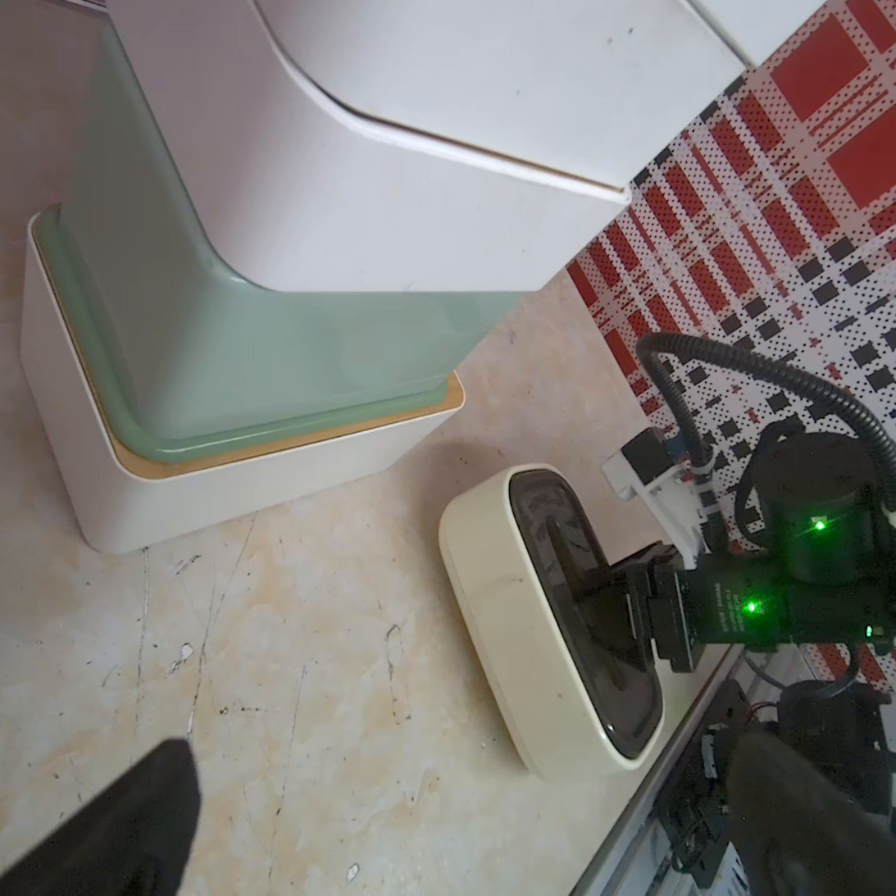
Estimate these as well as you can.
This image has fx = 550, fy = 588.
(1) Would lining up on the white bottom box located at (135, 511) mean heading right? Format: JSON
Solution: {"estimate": false}
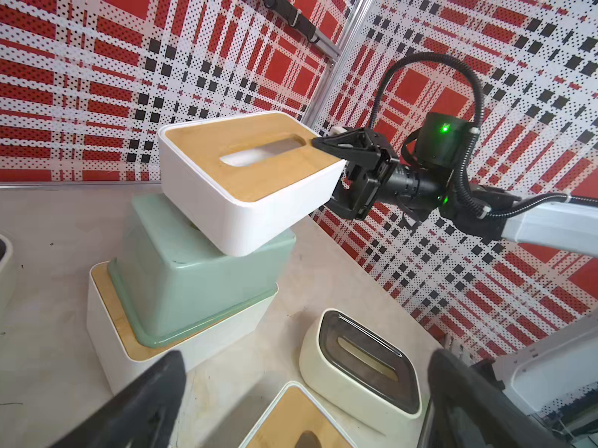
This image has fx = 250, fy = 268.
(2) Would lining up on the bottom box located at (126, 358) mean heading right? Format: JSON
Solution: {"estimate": false}
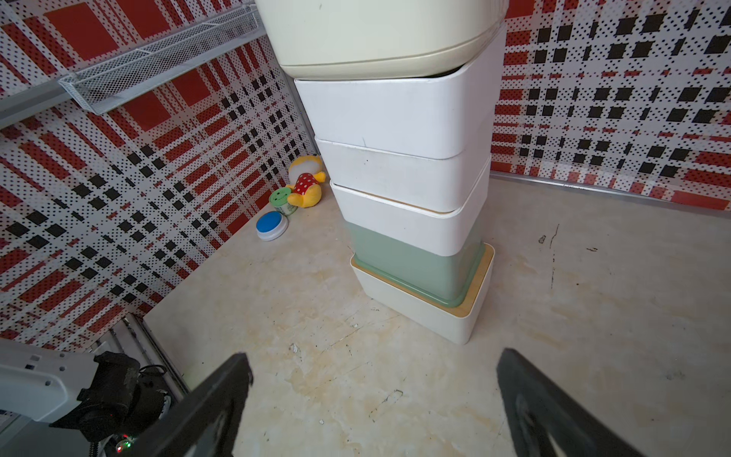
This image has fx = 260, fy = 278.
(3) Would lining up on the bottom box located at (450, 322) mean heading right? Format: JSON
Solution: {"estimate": true}
